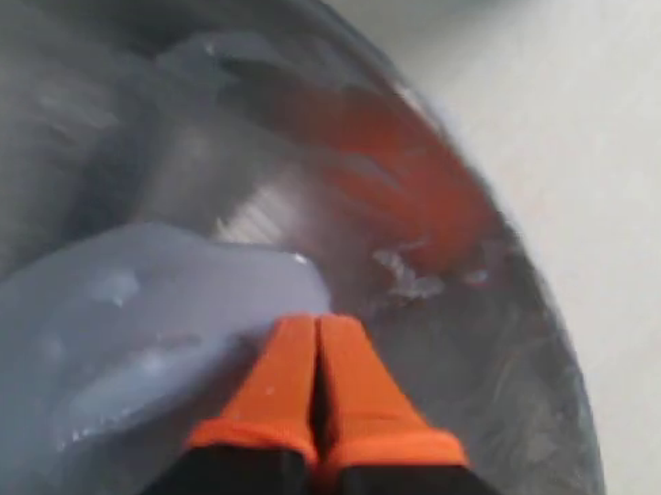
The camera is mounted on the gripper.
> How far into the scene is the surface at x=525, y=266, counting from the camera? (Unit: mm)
It's about 144 millimeters away.
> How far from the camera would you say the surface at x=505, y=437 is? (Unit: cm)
The depth is 14.8 centimeters.
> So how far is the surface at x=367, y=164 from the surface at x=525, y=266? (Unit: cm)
Roughly 4.2 centimeters.
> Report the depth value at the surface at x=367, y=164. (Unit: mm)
Roughly 130 millimeters.
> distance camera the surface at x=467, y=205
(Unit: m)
The camera is 0.137 meters from the surface at x=467, y=205.
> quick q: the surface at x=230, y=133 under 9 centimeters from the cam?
No.
